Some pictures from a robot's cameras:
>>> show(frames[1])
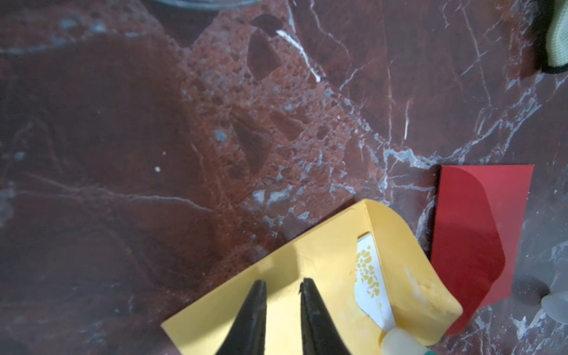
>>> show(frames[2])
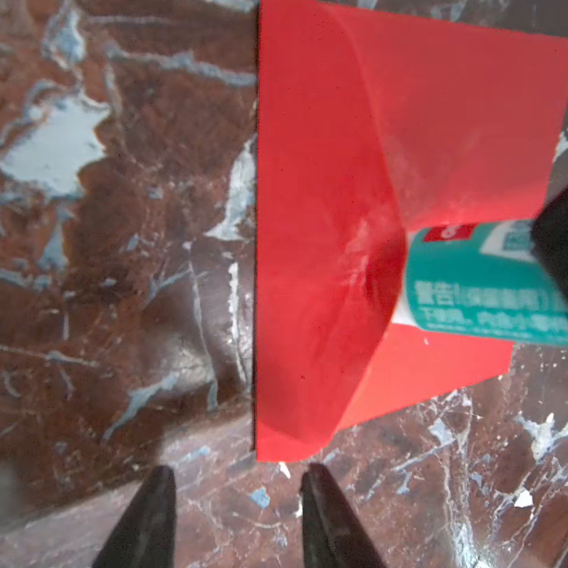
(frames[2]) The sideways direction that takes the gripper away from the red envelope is left.
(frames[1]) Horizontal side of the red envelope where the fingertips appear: left
